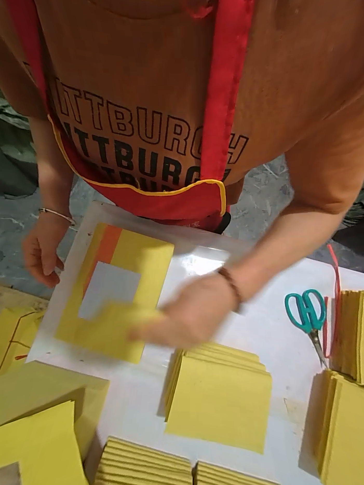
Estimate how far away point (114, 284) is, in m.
0.364
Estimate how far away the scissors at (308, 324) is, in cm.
42.2
